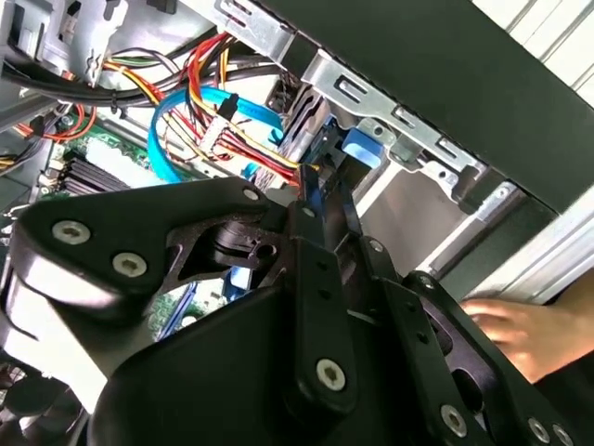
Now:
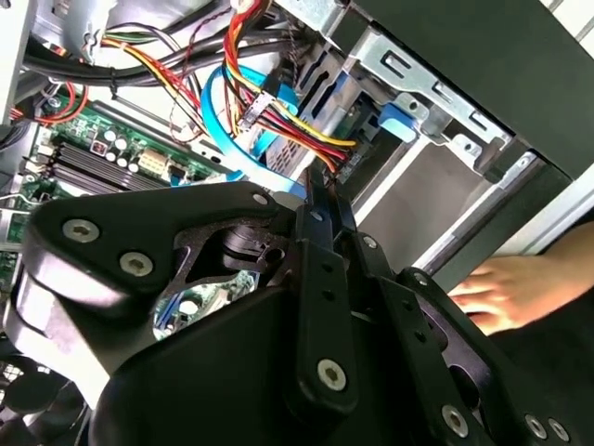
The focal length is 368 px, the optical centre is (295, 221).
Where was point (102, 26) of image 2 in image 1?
[103, 51]
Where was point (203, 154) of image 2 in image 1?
[206, 173]
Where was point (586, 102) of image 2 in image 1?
[564, 131]
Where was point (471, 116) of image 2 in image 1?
[438, 143]
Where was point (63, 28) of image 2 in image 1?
[69, 53]
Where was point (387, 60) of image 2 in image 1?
[341, 85]
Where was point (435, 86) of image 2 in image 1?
[395, 112]
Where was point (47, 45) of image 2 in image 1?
[56, 69]
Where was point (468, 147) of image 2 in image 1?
[442, 174]
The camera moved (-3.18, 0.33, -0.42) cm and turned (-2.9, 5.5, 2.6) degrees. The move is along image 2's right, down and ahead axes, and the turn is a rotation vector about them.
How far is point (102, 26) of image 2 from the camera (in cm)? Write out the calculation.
In image 1: (103, 51)
Lens distortion: small
With the camera's turn undone = (103, 51) rotated by (2.9, -5.5, -2.6) degrees = (41, 27)
Shift in x = 41 − 102 = -61 px
Pixels from centre = 41 − 295 = -254 px
Depth = (focal length × move right − pixels from centre × move ahead) / shift = (368 × (-3.18) − (-254) × (-0.42)) / (-61) = (-1170.24 − 106.68) / (-61) = -1276.92 / (-61) = 20.9 cm
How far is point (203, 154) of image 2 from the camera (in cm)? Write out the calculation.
In image 1: (206, 173)
Lens distortion: small
With the camera's turn undone = (206, 173) rotated by (2.9, -5.5, -2.6) degrees = (164, 157)
Shift in x = 164 − 203 = -39 px
Pixels from centre = 164 − 295 = -131 px
Depth = (focal length × move right − pixels from centre × move ahead) / shift = (368 × (-3.18) − (-131) × (-0.42)) / (-39) = (-1170.24 − 55.02) / (-39) = -1225.26 / (-39) = 31.4 cm
